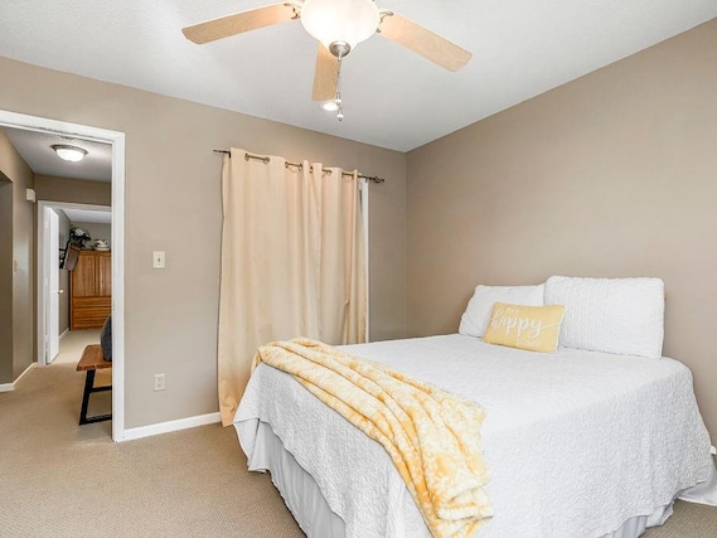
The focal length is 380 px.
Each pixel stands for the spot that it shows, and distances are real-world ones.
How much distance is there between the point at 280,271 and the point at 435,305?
59.6 inches

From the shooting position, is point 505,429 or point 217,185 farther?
point 217,185

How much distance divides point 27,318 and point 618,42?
5719 millimetres

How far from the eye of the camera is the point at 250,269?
3.04 m

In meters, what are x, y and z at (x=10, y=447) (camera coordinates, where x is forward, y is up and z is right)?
(2.43, -1.18, -2.29)

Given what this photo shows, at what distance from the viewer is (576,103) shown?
2592mm

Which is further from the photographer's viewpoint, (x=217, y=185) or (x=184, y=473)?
(x=217, y=185)

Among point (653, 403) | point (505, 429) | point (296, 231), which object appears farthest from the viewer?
point (296, 231)

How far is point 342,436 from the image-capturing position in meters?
1.34

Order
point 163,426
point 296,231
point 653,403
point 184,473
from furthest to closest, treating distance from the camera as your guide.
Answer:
point 296,231 > point 163,426 > point 184,473 > point 653,403

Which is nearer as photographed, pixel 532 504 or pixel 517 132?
pixel 532 504

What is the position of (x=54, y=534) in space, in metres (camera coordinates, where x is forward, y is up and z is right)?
(1.63, -1.17, -1.34)

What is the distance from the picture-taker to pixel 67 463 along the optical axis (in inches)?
88.8

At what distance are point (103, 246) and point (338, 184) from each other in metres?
7.02

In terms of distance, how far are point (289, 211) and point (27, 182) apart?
3.27m

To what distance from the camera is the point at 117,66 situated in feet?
7.64

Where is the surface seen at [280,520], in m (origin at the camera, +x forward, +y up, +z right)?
(1.76, -1.17, -0.36)

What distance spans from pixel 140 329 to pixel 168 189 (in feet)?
3.36

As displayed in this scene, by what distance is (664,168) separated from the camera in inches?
86.7

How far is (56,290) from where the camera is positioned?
5.15 metres

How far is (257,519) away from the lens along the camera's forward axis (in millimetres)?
1763

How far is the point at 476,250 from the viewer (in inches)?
129

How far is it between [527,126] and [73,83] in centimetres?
314
